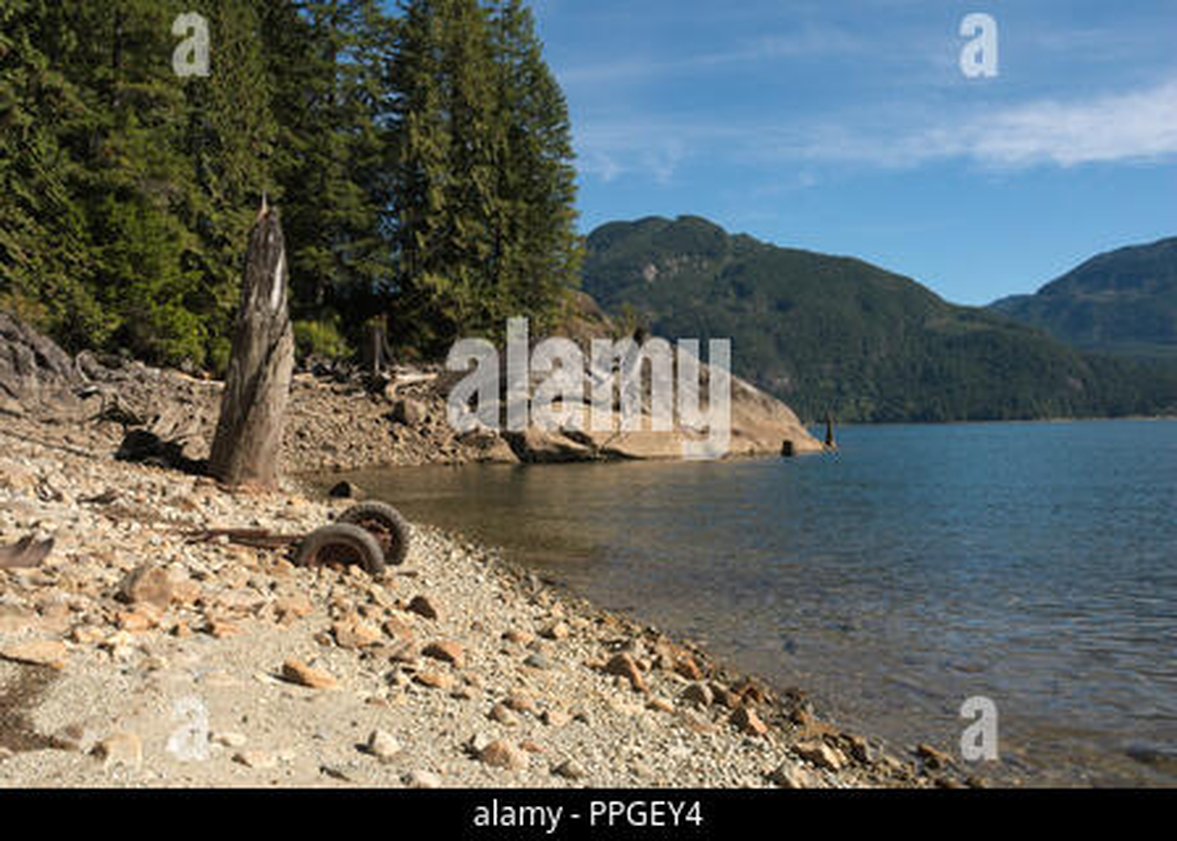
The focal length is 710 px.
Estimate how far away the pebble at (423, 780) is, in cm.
404.7
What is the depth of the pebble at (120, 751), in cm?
373.4
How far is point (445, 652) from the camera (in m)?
6.336
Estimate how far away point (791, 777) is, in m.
5.205
